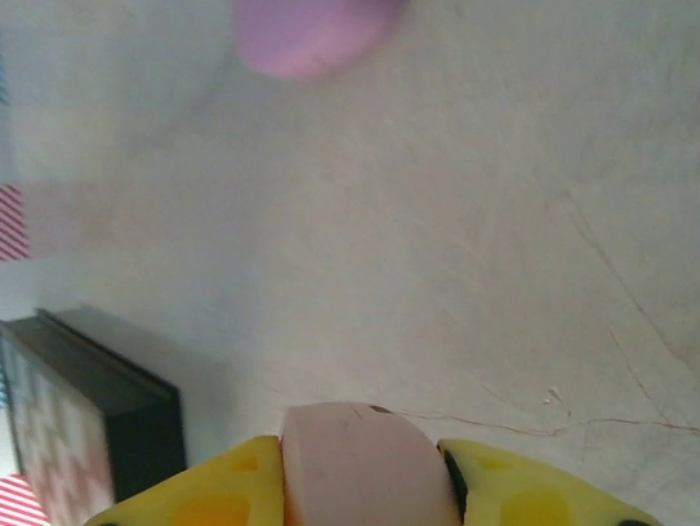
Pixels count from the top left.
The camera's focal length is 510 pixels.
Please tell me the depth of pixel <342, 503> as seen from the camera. Depth: 63 millimeters.
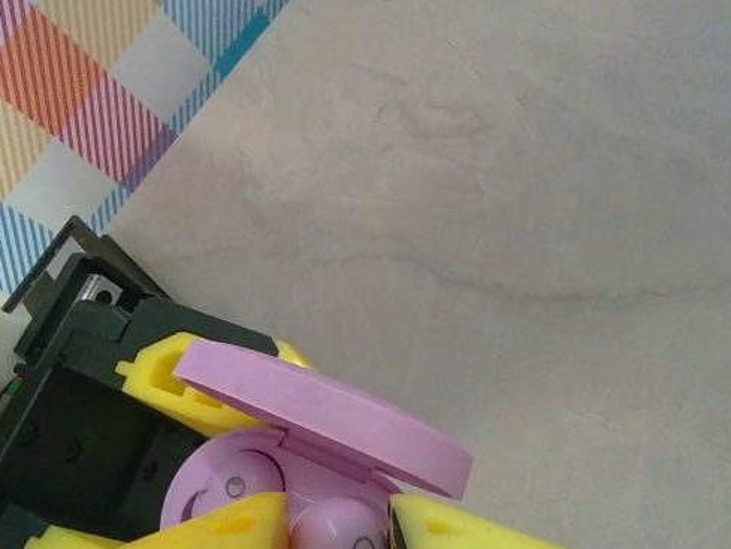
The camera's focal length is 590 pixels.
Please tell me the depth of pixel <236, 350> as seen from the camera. Depth: 100 millimeters.
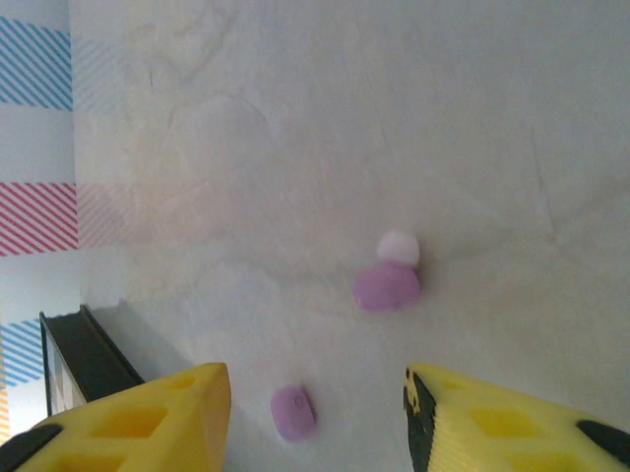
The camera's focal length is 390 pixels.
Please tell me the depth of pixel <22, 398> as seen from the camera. Depth: 499 millimeters.
